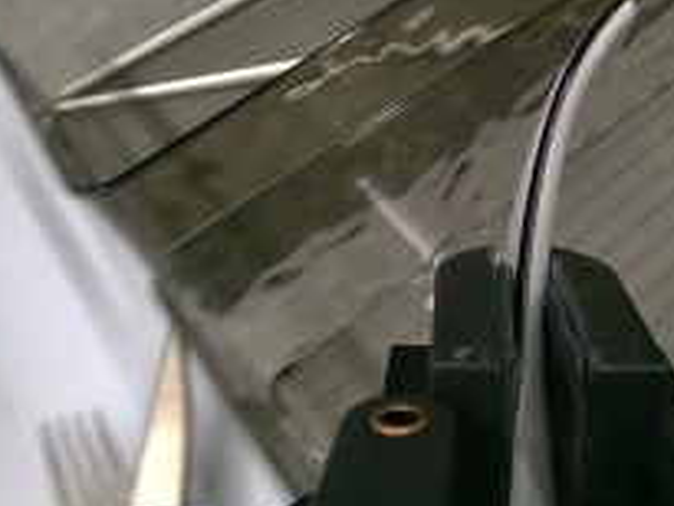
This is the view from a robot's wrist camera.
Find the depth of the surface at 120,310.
27.5 centimeters
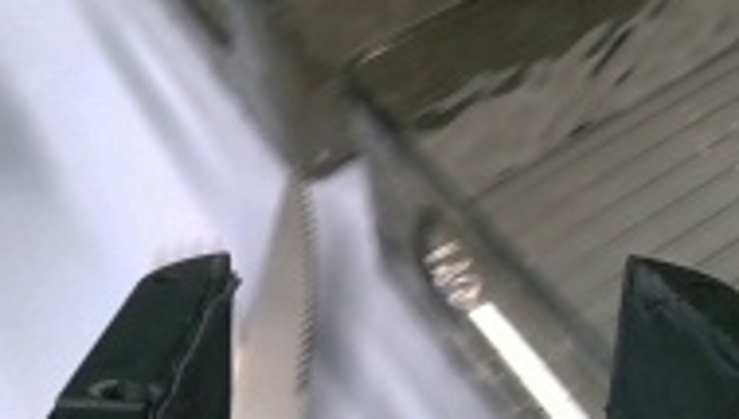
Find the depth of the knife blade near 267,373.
22.3 centimeters
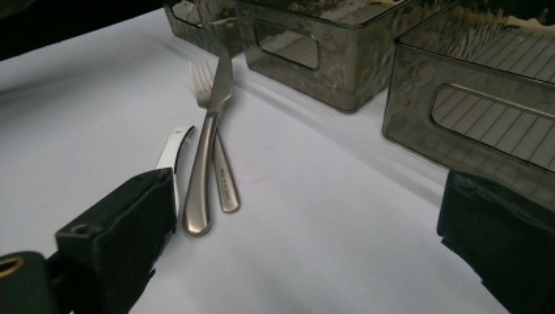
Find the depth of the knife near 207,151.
22.3 centimeters
